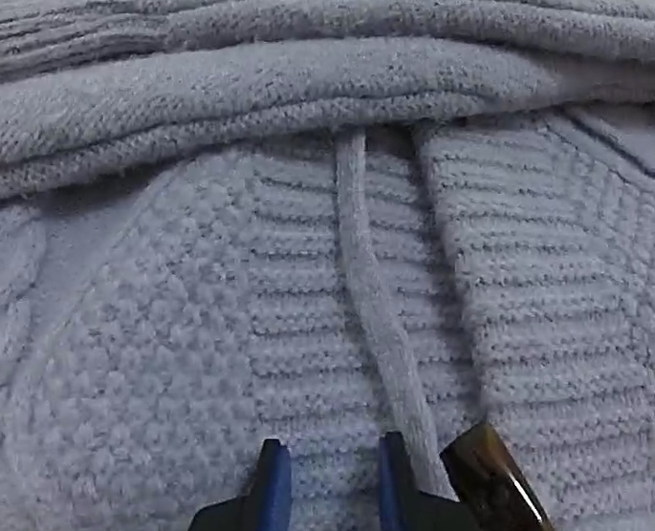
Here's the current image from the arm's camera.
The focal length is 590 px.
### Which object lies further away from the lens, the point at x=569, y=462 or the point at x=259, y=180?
The point at x=259, y=180

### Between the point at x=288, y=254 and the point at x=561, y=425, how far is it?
0.070 metres

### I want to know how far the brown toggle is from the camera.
0.098 metres

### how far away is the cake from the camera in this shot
I can't answer that: there isn't a cake in the photo.

